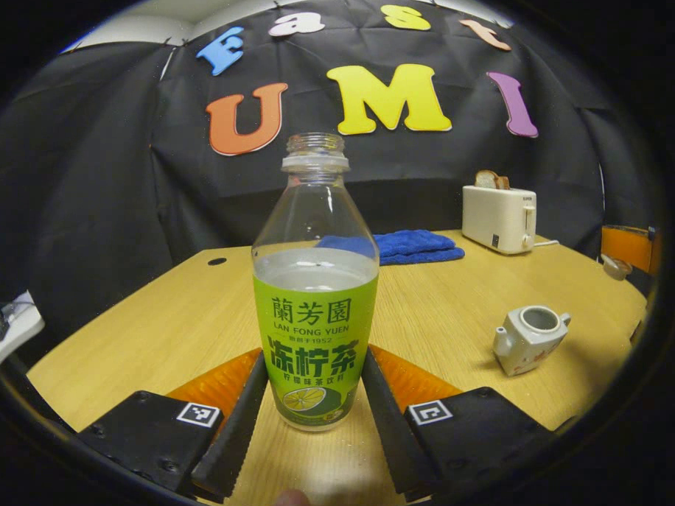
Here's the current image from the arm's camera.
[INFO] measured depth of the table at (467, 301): 11.3 in.
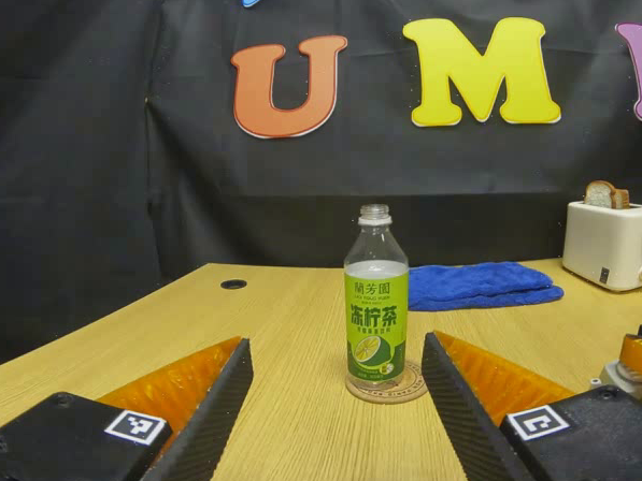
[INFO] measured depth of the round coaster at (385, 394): 11.3 in.
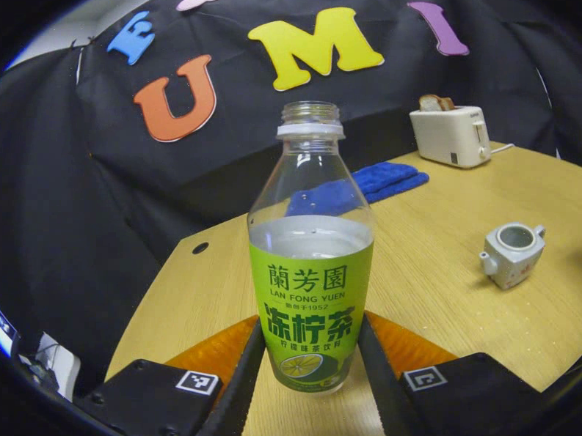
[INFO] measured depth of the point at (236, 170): 24.4 in.
